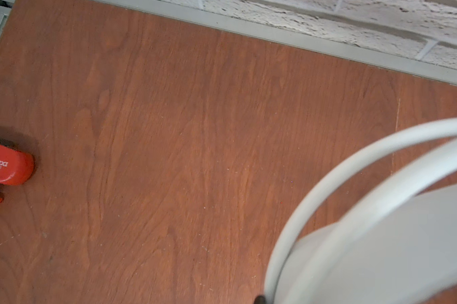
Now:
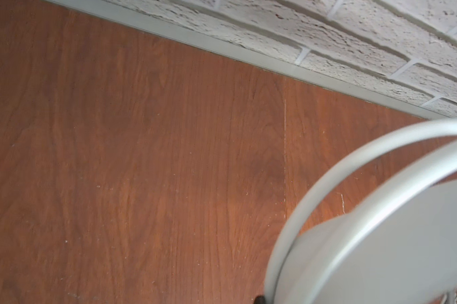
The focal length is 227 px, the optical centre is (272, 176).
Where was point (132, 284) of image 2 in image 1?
[244, 252]
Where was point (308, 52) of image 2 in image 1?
[435, 44]
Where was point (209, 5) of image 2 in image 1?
[329, 10]
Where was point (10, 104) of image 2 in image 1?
[182, 104]
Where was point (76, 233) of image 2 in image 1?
[211, 203]
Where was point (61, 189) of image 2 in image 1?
[205, 168]
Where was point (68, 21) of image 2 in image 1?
[219, 40]
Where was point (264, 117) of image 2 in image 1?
[374, 118]
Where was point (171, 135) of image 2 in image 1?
[284, 131]
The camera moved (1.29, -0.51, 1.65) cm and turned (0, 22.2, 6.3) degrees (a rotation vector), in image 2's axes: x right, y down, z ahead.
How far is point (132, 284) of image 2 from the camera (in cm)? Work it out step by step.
Match in image 1: (244, 252)
Lens distortion: small, but non-square pixels can throw off triangulation
Estimated depth: about 21.6 cm
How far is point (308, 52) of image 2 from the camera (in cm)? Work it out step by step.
Match in image 1: (435, 44)
Lens distortion: small, but non-square pixels can throw off triangulation
Estimated depth: about 34.6 cm
